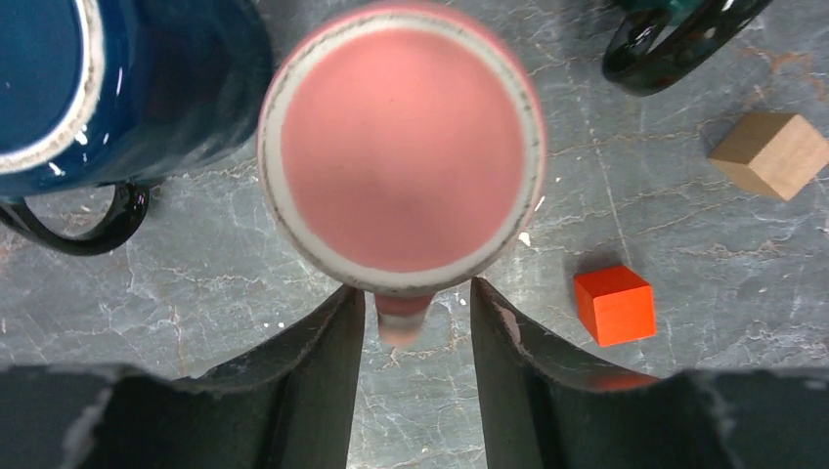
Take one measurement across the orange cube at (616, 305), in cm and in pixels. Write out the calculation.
Real size ~ 3.4 cm
Opposite edges: (609, 267), (623, 342)
Size in the image = sqrt((623 - 609)**2 + (342 - 267)**2) = 76 px
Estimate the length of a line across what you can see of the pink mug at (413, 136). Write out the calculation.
Real size ~ 6.1 cm
Opposite edges: (297, 247), (507, 48)
Size in the image = sqrt((507 - 297)**2 + (247 - 48)**2) = 289 px
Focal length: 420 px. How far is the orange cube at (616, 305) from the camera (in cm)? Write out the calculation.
Depth = focal length * real size / size in the image = 420 * 3.4 / 76 = 18.8 cm
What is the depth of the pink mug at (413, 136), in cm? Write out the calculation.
Depth = focal length * real size / size in the image = 420 * 6.1 / 289 = 8.9 cm
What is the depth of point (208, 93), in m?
0.130
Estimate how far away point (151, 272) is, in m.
0.199
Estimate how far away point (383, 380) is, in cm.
21.7
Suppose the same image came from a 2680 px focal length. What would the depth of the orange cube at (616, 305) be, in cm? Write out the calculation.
Depth = focal length * real size / size in the image = 2680 * 3.4 / 76 = 119.9 cm
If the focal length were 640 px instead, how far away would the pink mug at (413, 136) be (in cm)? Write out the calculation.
Depth = focal length * real size / size in the image = 640 * 6.1 / 289 = 13.5 cm
